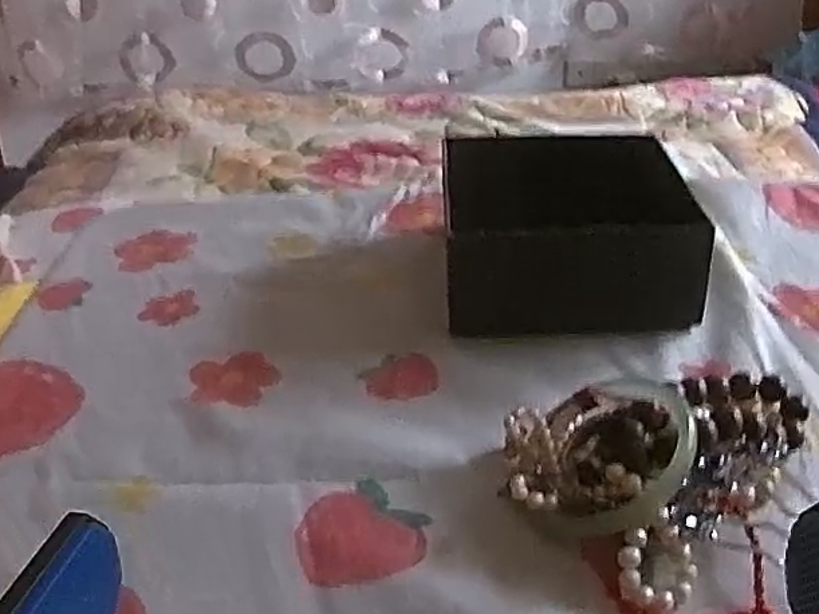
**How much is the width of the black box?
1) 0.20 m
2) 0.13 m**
2

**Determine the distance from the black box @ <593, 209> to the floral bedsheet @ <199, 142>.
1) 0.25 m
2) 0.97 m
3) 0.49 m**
2

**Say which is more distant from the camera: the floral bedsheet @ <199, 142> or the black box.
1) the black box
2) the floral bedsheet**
2

